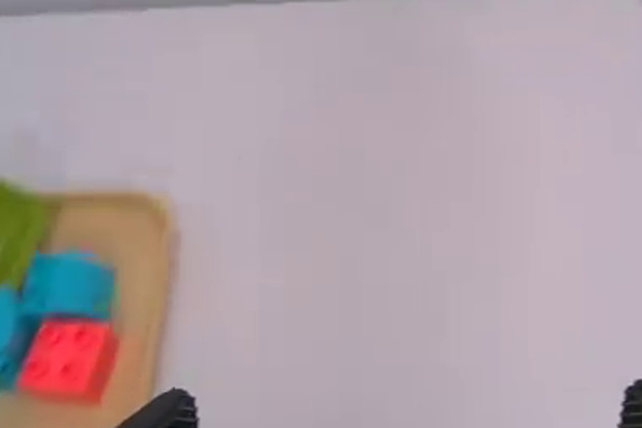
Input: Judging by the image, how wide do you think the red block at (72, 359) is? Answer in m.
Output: 0.037 metres
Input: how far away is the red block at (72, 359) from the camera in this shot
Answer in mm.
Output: 293 millimetres
